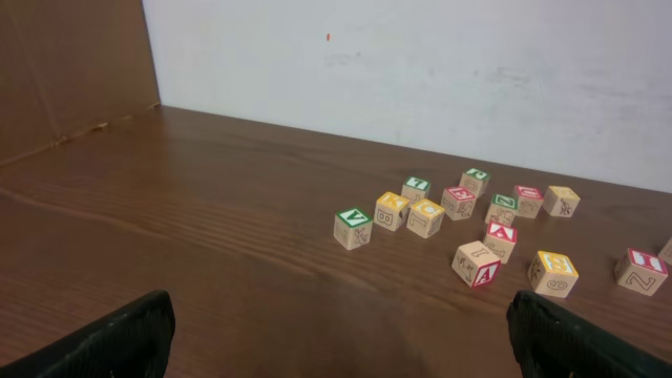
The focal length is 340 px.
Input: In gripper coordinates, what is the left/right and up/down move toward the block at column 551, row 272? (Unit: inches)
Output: right 7.9, down 5.4
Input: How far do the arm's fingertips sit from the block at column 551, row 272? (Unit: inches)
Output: 11.9
